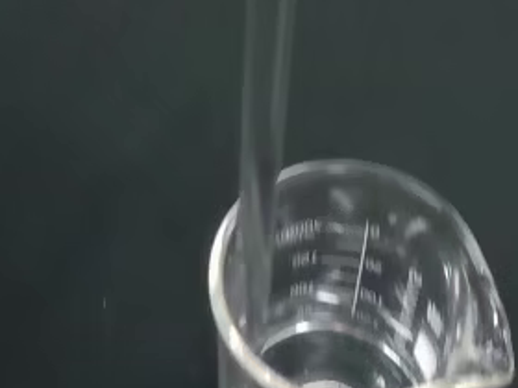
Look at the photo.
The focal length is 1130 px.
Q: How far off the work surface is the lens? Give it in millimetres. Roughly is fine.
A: 339 mm
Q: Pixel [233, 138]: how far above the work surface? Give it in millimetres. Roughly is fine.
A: 0 mm
